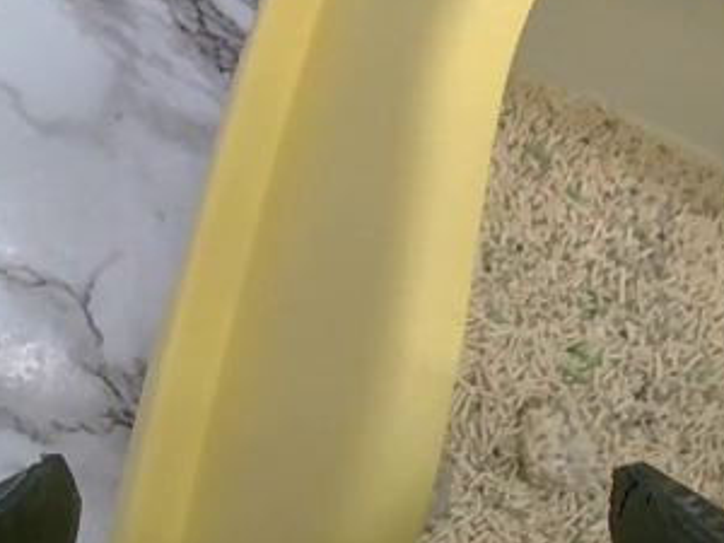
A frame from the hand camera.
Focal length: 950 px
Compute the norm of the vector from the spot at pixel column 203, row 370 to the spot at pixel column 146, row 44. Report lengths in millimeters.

123 millimeters

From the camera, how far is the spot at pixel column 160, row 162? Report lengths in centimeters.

28.4 centimeters

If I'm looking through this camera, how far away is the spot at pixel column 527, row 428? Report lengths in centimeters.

27.8 centimeters

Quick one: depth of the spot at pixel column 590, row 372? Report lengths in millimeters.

295 millimeters

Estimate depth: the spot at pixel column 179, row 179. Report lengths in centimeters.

28.6 centimeters

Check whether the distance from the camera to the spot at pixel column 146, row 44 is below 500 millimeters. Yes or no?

yes

